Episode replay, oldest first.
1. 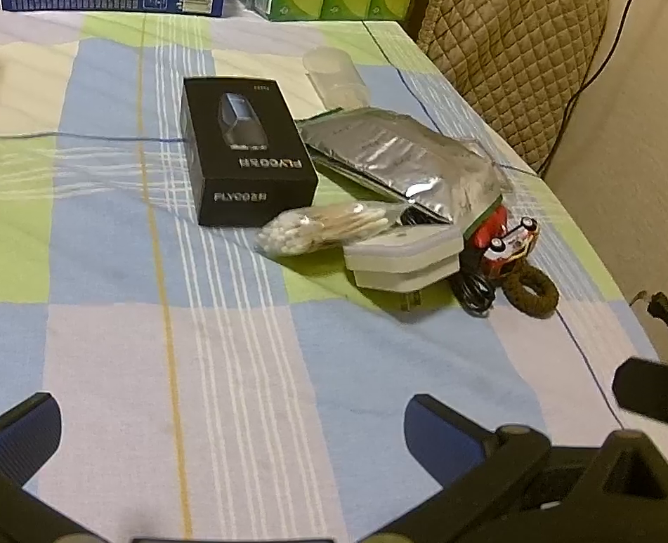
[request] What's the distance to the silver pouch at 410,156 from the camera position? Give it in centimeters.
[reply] Depth: 38.7 cm.
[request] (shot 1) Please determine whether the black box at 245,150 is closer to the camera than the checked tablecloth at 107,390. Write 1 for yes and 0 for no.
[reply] 0
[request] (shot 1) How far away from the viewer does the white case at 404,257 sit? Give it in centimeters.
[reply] Estimated at 30.7 cm.
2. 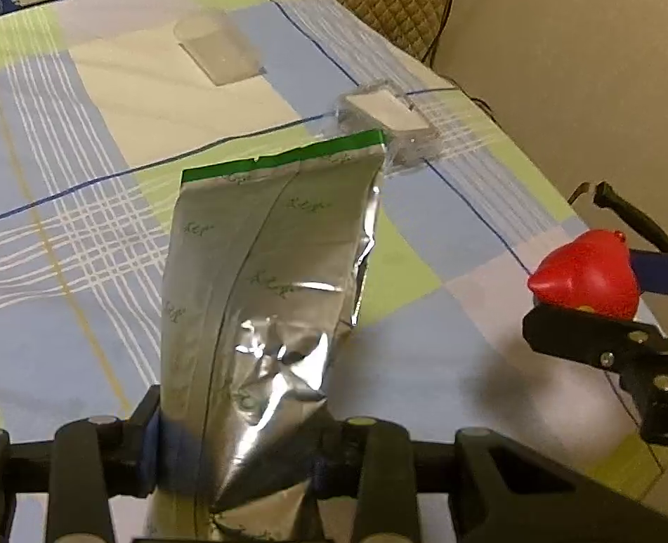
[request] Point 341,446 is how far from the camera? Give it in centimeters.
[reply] The camera is 10.0 cm from point 341,446.
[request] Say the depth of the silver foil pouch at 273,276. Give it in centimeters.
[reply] It's about 12.5 cm away.
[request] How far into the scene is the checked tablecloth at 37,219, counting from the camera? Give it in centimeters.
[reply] Roughly 31.1 cm.
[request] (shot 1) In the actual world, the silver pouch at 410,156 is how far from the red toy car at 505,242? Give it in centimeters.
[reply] 9.5 cm or so.
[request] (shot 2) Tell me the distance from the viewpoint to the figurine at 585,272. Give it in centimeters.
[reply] It's about 18.0 cm away.
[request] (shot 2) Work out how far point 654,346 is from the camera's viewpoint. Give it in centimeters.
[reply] Looks like 14.4 cm.
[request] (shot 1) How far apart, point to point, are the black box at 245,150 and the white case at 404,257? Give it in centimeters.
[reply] Just about 13.1 cm.
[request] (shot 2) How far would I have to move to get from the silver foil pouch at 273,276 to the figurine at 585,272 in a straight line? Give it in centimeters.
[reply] Somewhere around 12.3 cm.
